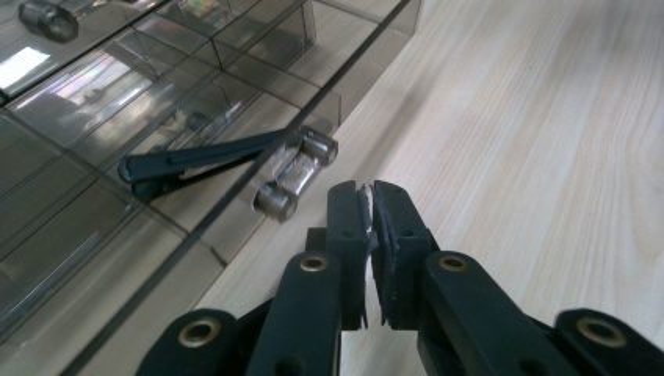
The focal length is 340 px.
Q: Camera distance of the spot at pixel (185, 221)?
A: 15.9 centimetres
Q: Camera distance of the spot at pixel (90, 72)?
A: 12.0 centimetres
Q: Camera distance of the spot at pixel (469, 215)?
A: 15.4 centimetres
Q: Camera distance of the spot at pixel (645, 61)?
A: 20.2 centimetres
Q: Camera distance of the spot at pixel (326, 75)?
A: 20.9 centimetres
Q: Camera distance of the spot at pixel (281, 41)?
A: 19.7 centimetres
